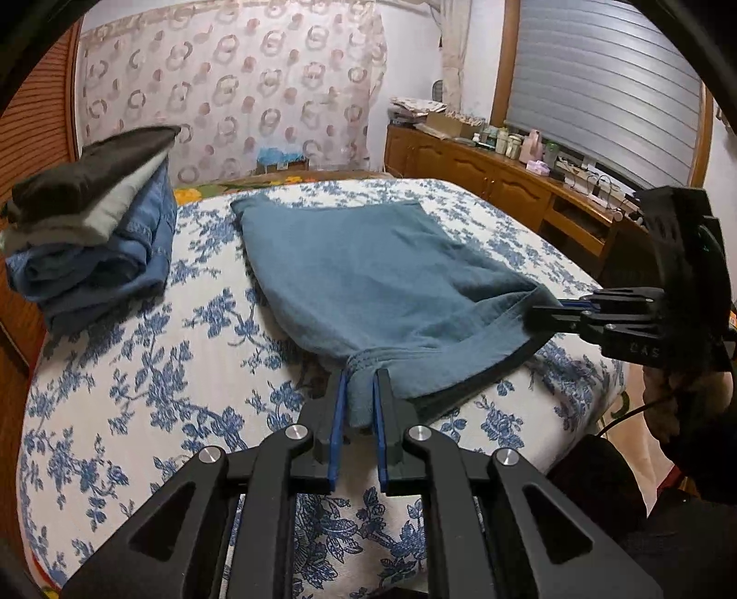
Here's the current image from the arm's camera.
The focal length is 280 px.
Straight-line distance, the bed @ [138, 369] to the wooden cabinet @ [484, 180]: 167 centimeters.
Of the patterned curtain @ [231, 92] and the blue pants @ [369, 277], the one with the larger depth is the patterned curtain.
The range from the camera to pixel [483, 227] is 38 centimeters.
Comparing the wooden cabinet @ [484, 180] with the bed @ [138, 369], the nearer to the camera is the bed.
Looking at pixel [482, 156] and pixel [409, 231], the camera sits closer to pixel [409, 231].
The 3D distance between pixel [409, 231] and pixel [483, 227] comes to 16 centimeters.
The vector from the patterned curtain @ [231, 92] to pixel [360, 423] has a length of 207 centimeters.
